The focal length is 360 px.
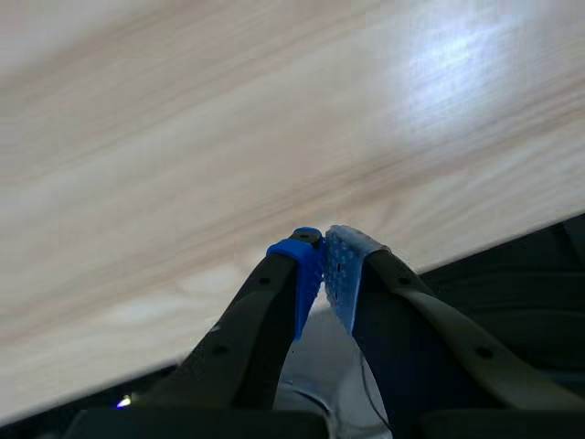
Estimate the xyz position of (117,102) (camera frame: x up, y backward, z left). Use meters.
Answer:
(0.071, -0.205, 0.102)

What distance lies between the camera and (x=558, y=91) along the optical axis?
0.156m

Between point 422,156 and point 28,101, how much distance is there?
0.767 ft

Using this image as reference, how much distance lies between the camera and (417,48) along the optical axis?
0.171 meters

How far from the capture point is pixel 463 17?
0.168 m

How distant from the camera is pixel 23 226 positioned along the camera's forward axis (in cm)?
20.8

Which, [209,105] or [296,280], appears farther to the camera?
[209,105]

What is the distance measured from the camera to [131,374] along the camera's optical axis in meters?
0.183

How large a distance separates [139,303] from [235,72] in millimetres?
132

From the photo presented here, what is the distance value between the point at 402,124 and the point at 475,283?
242 millimetres

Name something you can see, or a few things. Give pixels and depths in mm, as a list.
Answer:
- wooden table (229, 137): 187 mm

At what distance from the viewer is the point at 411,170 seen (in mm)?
165

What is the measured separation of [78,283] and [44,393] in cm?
6.1

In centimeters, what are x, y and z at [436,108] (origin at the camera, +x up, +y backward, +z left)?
(5.5, -16.6, -6.6)

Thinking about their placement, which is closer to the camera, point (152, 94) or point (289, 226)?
point (289, 226)

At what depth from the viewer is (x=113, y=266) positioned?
0.192 m

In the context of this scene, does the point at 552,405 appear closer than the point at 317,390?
Yes

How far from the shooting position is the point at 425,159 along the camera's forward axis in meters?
0.164
